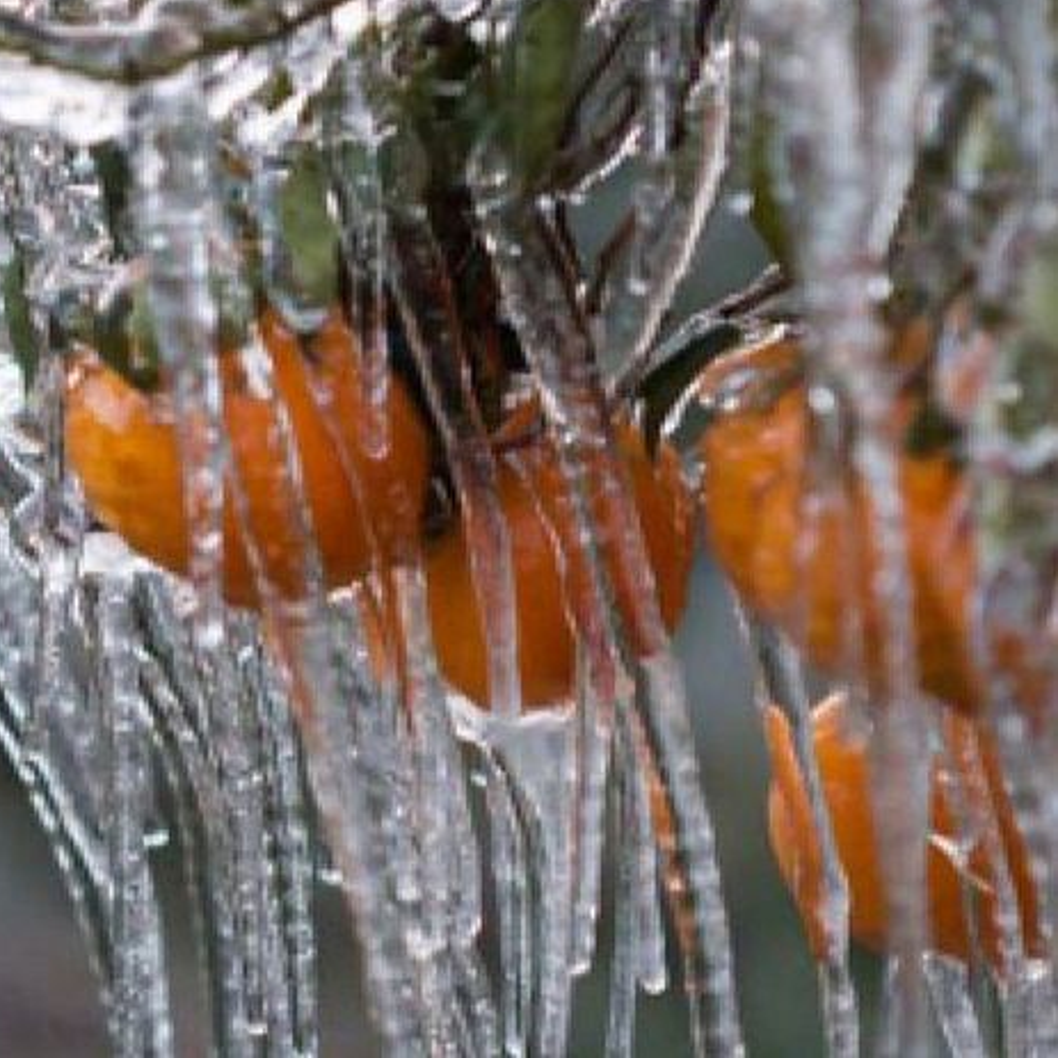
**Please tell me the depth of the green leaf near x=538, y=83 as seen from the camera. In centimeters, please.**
77.7

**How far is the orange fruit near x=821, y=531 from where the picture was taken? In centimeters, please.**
72.4

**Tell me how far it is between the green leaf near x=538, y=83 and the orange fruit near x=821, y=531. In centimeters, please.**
9.6

